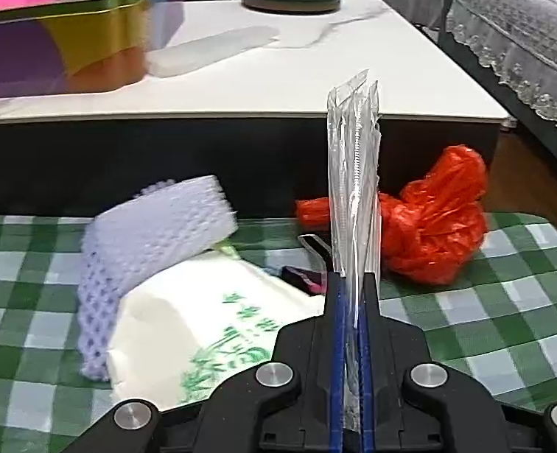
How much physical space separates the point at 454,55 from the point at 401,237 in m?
1.51

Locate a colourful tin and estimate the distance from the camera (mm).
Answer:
(43, 39), 300 mm

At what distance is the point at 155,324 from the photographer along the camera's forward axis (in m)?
0.23

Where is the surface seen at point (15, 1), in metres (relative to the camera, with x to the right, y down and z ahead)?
(-0.251, -0.190, 0.326)

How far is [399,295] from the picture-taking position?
31.5 cm

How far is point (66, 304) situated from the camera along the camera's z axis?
0.30 meters

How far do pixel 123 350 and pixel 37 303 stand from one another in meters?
0.11

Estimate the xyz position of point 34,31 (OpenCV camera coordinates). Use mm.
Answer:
(-198, -143, 295)

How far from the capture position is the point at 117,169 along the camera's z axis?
335 millimetres

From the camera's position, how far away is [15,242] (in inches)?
13.44

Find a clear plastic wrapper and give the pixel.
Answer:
[353, 164]

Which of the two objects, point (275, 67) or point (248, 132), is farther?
point (275, 67)

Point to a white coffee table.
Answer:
(220, 76)

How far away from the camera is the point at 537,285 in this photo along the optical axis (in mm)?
313

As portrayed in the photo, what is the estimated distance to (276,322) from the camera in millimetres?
229

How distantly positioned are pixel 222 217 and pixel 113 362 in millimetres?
106

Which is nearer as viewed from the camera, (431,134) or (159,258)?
(159,258)

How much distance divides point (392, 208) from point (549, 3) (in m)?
1.03

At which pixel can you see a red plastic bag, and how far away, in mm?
(434, 219), 297 mm

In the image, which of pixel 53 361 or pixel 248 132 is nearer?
pixel 53 361

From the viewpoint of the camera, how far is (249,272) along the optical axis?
0.26 m
